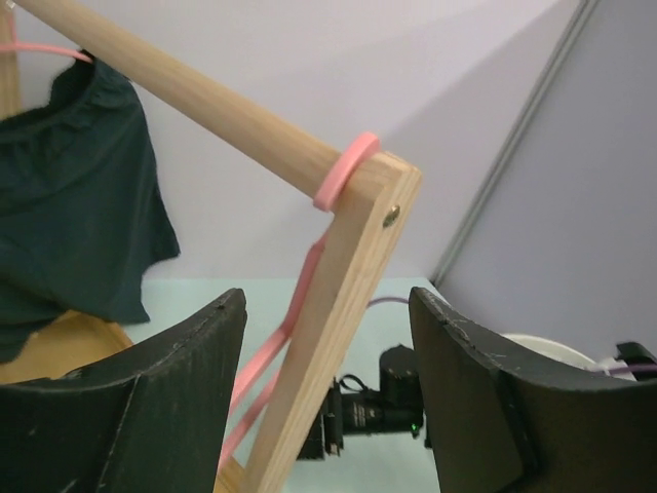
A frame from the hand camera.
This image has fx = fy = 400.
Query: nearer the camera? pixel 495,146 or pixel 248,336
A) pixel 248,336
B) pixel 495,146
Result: A)
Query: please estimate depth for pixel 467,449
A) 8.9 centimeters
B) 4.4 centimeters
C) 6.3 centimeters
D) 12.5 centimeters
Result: A)
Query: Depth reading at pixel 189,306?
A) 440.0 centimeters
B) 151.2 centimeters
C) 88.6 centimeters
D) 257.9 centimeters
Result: C)
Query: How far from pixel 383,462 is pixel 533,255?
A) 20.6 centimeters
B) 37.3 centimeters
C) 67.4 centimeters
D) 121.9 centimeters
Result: C)
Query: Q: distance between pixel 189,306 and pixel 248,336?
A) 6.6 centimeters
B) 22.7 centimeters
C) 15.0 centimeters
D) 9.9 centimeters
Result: C)
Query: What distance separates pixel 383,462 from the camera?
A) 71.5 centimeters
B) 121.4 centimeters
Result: A)
